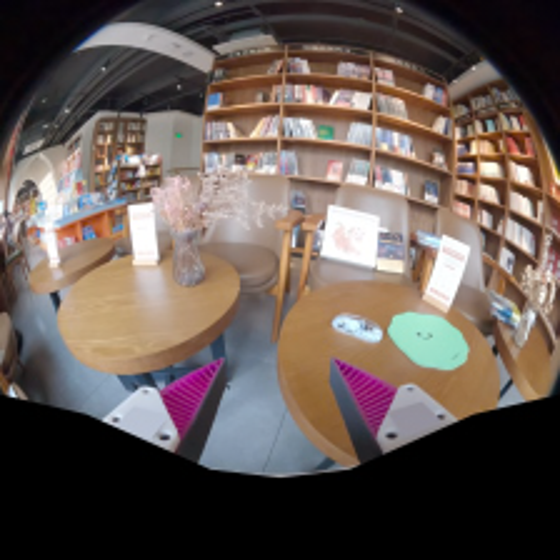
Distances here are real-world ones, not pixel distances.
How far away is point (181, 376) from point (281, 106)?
221.1cm

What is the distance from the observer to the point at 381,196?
110.6 cm

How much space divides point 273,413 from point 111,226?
115.79 inches

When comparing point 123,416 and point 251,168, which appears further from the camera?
point 251,168

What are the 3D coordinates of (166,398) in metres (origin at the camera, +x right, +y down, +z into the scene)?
(-0.060, 0.063, 0.090)

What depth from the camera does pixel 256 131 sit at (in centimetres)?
179.9

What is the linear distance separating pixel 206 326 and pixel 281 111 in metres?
2.041

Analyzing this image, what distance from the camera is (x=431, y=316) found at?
50.6 centimetres

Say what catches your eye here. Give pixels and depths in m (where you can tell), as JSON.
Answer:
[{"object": "bookshelves", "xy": [326, 126], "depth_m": 1.778}, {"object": "pale ceiling panel", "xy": [146, 43]}]

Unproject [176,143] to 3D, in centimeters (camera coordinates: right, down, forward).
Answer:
(-298.1, -388.2, 484.4)

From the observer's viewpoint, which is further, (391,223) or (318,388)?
(391,223)

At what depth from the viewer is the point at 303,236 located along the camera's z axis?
2.276 metres

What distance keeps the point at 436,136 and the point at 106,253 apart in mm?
2730

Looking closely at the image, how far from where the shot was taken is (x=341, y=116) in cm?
166.9

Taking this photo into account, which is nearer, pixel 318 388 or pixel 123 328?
pixel 318 388

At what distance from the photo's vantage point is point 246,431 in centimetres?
67.1

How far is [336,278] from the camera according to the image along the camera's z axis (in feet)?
2.971

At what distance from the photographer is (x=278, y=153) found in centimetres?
182.1
